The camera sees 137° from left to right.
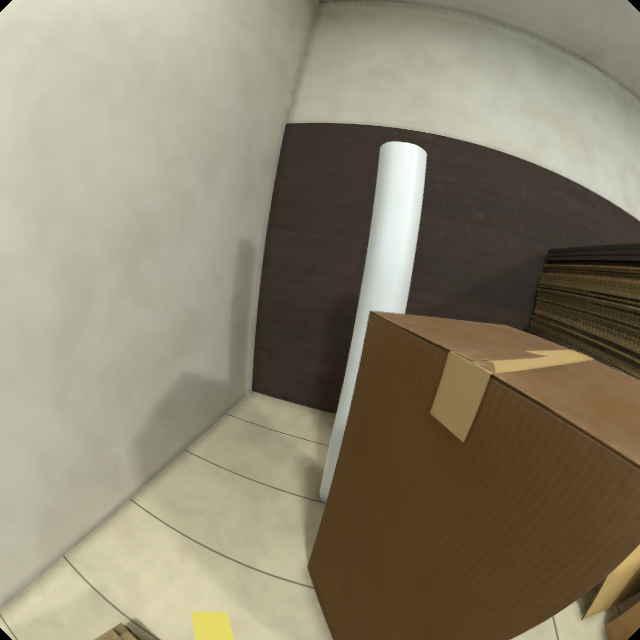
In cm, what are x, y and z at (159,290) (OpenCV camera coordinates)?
(-46.6, -8.6, 67.8)

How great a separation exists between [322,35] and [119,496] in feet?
7.966

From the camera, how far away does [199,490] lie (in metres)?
0.717

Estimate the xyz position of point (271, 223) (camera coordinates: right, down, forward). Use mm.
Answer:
(-242, -482, 1263)

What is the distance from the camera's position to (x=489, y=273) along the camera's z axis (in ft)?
3.471

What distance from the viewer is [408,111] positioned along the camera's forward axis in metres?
1.005

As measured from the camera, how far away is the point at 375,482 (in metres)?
0.290

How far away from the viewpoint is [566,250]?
30.32 inches

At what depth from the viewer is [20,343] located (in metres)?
0.278

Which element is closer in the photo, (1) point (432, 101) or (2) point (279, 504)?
(2) point (279, 504)

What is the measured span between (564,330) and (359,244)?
0.978 metres

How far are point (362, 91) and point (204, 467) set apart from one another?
1.878 m

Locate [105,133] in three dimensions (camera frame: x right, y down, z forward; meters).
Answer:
(-0.472, -0.410, 0.348)

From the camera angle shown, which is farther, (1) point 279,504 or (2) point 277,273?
(2) point 277,273

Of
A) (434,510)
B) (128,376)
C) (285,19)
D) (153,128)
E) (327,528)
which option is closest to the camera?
(434,510)

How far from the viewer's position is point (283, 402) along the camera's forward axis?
1.411m

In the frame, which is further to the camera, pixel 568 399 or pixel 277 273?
pixel 277 273

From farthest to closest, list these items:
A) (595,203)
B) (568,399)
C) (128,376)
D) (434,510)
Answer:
(595,203) > (128,376) > (434,510) > (568,399)

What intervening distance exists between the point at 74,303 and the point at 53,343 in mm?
100

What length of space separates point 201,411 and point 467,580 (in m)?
1.076

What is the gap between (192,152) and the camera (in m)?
0.642

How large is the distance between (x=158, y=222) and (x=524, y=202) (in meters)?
1.501

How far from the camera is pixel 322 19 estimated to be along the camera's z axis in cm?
93.8
